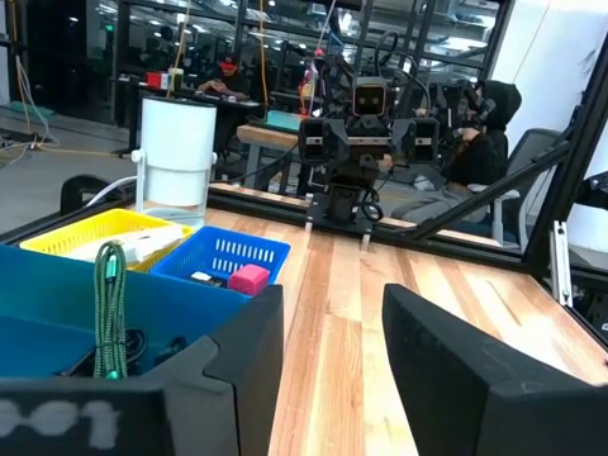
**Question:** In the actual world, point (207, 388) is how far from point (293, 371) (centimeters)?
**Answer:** About 33.8cm

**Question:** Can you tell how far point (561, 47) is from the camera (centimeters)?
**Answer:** About 377.7cm

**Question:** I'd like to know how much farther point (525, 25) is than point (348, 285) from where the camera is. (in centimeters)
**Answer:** About 324.1cm

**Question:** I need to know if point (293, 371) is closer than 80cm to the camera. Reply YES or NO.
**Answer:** YES

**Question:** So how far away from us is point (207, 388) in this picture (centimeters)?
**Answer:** About 5.5cm

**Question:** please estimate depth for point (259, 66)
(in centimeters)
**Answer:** About 432.2cm

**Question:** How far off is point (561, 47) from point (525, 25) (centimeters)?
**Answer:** About 38.7cm

